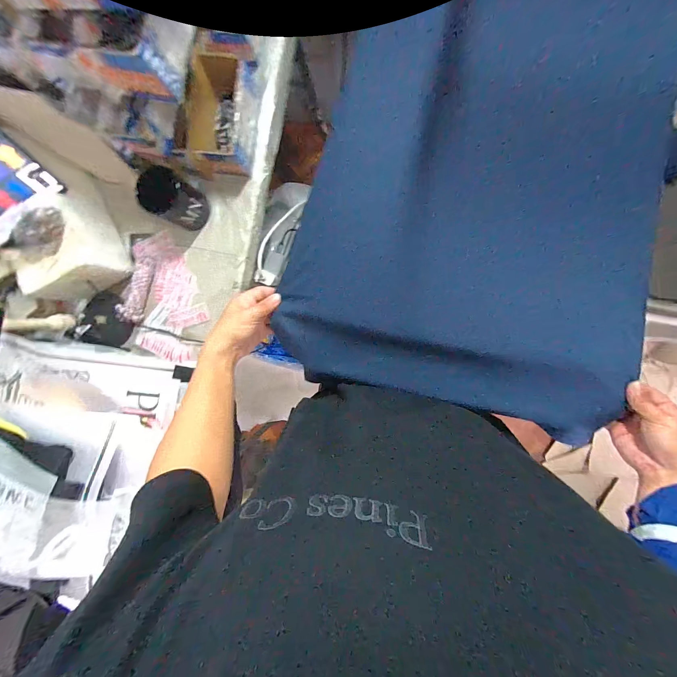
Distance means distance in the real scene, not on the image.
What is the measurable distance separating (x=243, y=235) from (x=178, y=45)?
268mm

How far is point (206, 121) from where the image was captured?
0.535 metres

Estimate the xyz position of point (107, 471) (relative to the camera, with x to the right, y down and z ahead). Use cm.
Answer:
(-31.2, 18.0, 40.3)

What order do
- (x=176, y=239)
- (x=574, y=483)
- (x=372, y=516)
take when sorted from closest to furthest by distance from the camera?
(x=372, y=516), (x=176, y=239), (x=574, y=483)

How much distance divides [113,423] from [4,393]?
7.46 inches

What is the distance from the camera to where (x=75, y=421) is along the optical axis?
42.0cm

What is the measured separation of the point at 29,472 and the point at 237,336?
0.971 feet

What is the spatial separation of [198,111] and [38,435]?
0.560 metres

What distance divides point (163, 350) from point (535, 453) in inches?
57.22

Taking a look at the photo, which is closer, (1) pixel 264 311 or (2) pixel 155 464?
(2) pixel 155 464

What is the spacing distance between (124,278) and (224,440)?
436 millimetres

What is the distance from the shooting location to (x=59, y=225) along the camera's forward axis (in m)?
0.497

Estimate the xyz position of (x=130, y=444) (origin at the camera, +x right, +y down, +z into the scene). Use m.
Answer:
(-0.302, 0.154, 0.433)

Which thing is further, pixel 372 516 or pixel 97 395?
pixel 97 395

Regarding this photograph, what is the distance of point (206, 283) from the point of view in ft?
1.985

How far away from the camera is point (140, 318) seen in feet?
2.039

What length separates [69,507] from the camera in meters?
0.378

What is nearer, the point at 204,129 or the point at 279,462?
the point at 279,462

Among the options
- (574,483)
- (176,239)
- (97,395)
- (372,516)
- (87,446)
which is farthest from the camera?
(574,483)

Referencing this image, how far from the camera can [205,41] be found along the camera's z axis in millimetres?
500

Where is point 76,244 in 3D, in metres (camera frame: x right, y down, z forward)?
(-0.455, -0.163, 0.518)

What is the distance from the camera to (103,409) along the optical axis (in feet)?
1.445

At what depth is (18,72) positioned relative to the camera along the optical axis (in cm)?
41.9
